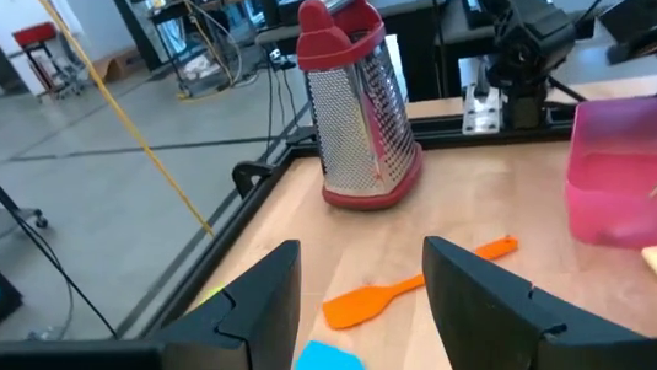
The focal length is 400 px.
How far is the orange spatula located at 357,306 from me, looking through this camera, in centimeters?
approximately 38.9 centimeters

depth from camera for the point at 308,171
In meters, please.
approximately 0.639 meters

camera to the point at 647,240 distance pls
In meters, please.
approximately 0.343 meters

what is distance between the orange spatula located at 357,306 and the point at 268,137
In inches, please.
approximately 108.0 inches

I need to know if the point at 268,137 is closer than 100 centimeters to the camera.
nope

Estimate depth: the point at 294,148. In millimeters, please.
approximately 686 millimeters

